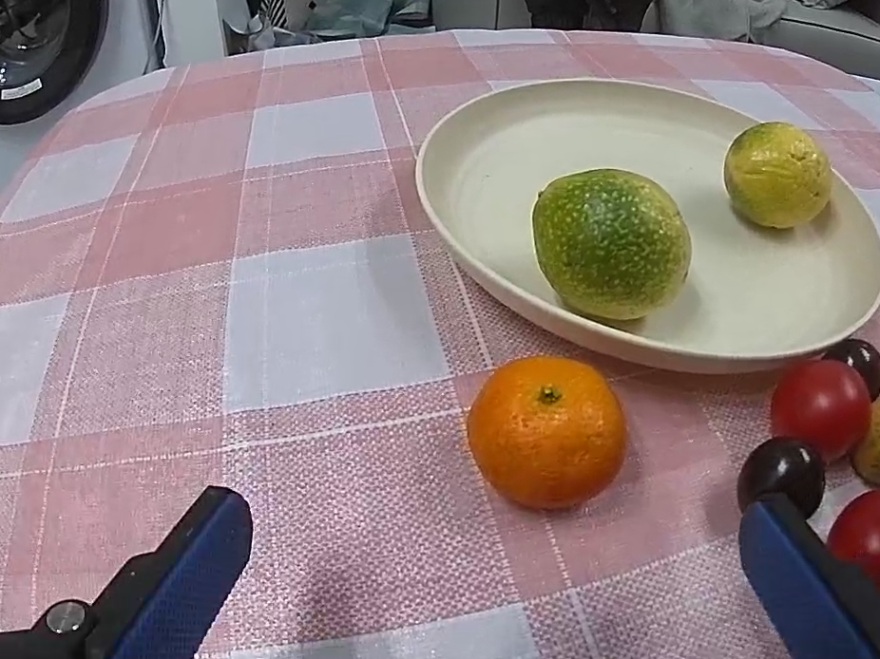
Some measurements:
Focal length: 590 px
In image terms, the vertical direction the red tomato located at (874, 539) must move to reach the orange mandarin is up.
The horizontal direction the dark plum must move in the image to reach the orange mandarin is left.
Horizontal move in the image needed to bring the orange mandarin to the red tomato located at (874, 539): right.
